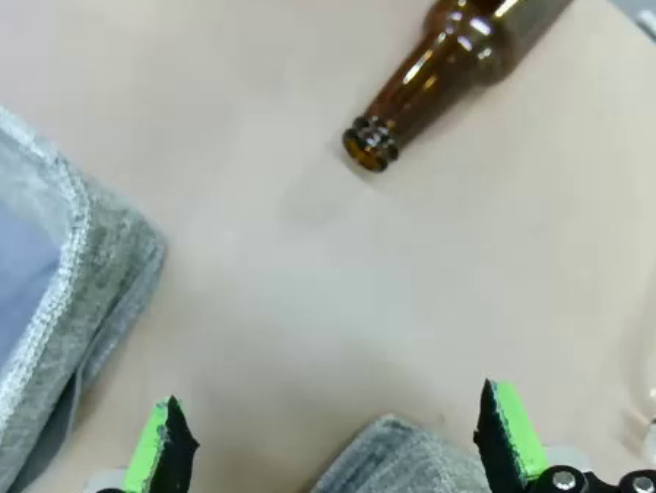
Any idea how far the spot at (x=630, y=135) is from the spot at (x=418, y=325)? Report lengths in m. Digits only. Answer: 0.187
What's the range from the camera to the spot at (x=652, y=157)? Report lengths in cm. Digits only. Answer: 29.5
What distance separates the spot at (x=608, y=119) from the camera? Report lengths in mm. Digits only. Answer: 294
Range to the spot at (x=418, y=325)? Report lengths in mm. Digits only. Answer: 255
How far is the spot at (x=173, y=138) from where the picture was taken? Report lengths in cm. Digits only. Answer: 25.3
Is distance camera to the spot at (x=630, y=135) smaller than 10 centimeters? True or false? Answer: False.
